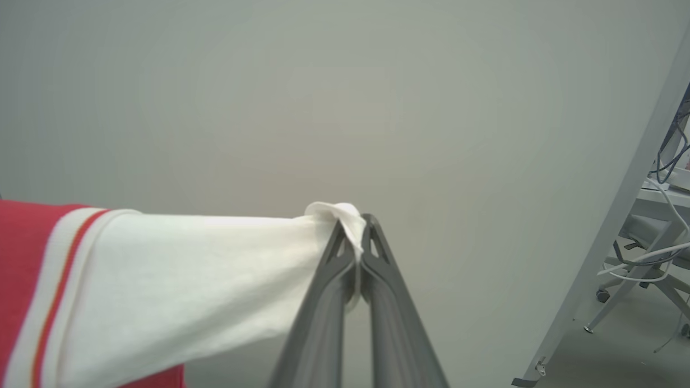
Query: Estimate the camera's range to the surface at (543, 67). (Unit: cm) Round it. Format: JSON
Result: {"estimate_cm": 31}
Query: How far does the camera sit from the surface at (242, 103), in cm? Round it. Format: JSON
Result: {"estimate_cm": 37}
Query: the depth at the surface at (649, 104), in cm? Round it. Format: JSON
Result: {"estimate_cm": 30}
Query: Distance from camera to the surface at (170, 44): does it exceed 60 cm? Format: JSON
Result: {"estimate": false}
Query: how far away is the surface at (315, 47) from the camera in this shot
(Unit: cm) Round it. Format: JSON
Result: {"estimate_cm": 33}
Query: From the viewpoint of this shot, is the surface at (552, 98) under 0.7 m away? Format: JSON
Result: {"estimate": true}
